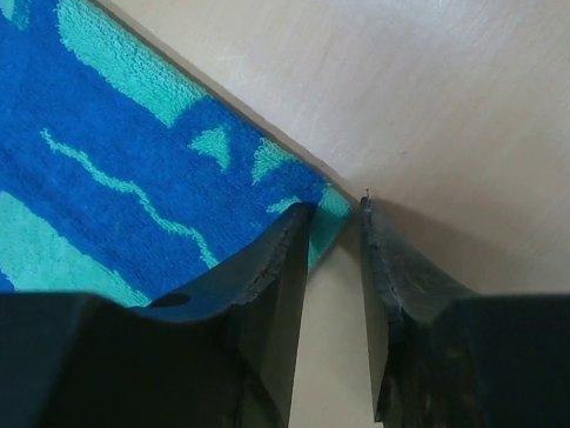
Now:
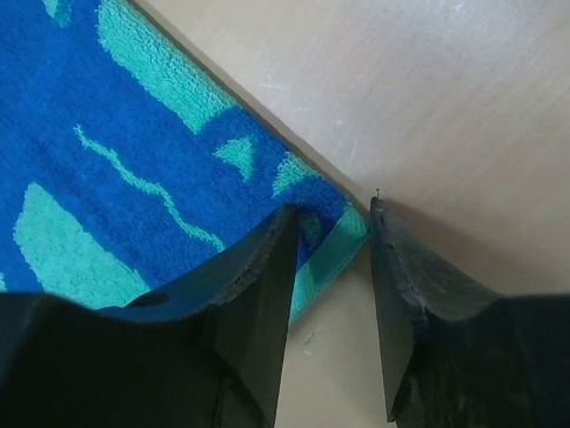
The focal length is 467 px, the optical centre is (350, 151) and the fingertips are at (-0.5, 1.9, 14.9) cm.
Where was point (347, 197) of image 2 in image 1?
[325, 179]
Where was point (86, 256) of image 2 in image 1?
[63, 262]
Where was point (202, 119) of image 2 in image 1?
[174, 112]
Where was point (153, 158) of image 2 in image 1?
[125, 156]
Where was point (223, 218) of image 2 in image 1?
[201, 210]
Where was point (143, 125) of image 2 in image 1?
[113, 123]
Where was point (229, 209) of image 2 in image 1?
[207, 201]
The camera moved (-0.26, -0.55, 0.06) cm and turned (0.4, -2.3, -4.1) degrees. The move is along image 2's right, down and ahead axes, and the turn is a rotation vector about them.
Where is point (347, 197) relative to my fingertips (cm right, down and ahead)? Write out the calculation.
In image 1: (325, 179)
Lens distortion: small
Corrected for the turn = (325, 179) rotated by (-0.4, 2.3, 4.1) degrees = (342, 181)
Disparity in y = 181 - 197 = -16 px
Pixels from centre = 181 - 151 = 30 px
Depth = (focal length * move down - pixels from centre * move ahead) / disparity = (467 * (-0.55) - 30 * 0.06) / (-16) = (-256.85 - 1.8) / (-16) = -258.65 / (-16) = 16.2 cm
Right of the camera = (x - centre x) * depth / focal length = (347 - 350) * 16.2 / 467 = -0.1 cm
Down from the camera = (y - centre y) * depth / focal length = (197 - 151) * 16.2 / 467 = 1.6 cm
From the fingertips = (right, down, depth) - fingertips = (-0.1, 1.6, 16.2) - (-0.5, 1.9, 14.9) = (0.4, -0.3, 1.3) cm
Is that point where the fingertips would close? maybe
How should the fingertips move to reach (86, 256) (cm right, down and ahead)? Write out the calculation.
In image 1: (63, 262)
Lens distortion: small
Corrected for the turn = (63, 262) rotated by (-0.4, 2.3, 4.1) degrees = (81, 243)
Disparity in y = 243 - 256 = -13 px
Pixels from centre = 243 - 151 = 92 px
Depth = (focal length * move down - pixels from centre * move ahead) / disparity = (467 * (-0.55) - 92 * 0.06) / (-13) = (-256.85 - 5.52) / (-13) = -262.37 / (-13) = 20.2 cm
Right of the camera ~ -11.6 cm
Down from the camera ~ 4.6 cm
From the fingertips = (right, down, depth) - fingertips = (-11.6, 4.6, 20.2) - (-0.5, 1.9, 14.9) = (-11.1, 2.7, 5.3) cm
Is that point where the fingertips would close? no
